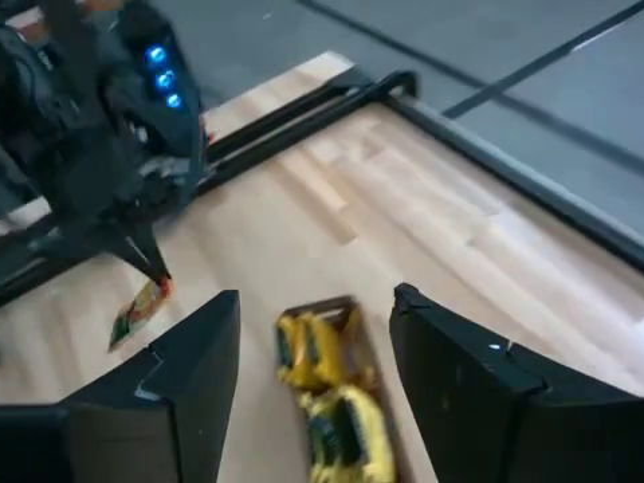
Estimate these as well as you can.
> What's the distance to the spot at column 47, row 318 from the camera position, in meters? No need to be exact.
0.52
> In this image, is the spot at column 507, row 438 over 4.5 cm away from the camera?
yes
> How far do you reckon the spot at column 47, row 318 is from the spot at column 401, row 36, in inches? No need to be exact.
98
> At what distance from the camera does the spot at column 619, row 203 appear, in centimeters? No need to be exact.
161
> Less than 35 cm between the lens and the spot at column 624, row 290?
no
